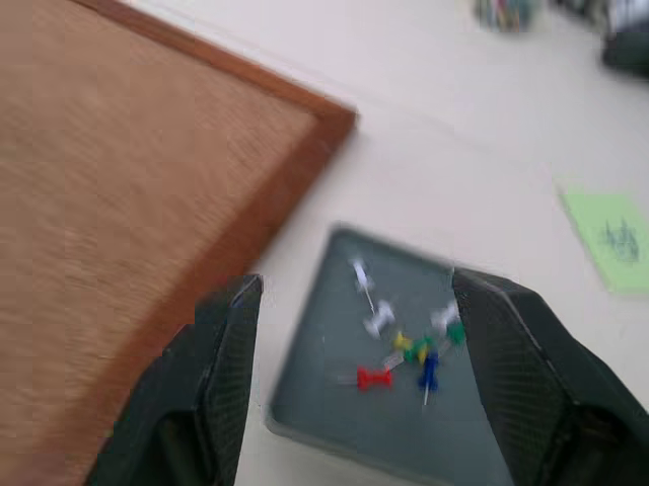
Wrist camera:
Prompt: If I'm looking through this camera, how far away is the surface at (552, 320)?
Response: roughly 6.9 cm

Prompt: Where in the image do you see the tray, and how far from the camera (in cm)? If it isn't there, say 'none'.
Response: (326, 375), 15.7 cm

Prompt: How much distance lies between the surface at (418, 380) and the surface at (225, 43), point to point?
Response: roughly 22.9 cm

